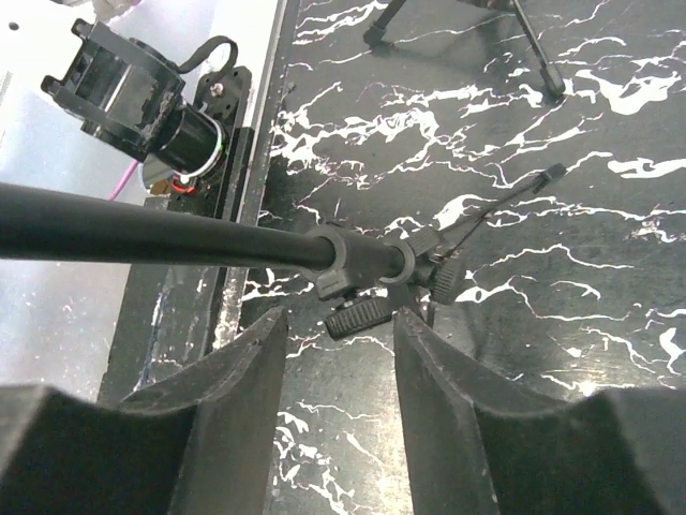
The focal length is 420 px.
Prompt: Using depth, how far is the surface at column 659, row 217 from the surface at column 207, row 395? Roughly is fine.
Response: 28 centimetres

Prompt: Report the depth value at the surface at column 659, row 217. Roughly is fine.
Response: 25 centimetres

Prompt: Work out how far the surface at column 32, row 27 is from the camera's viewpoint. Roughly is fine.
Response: 28 centimetres

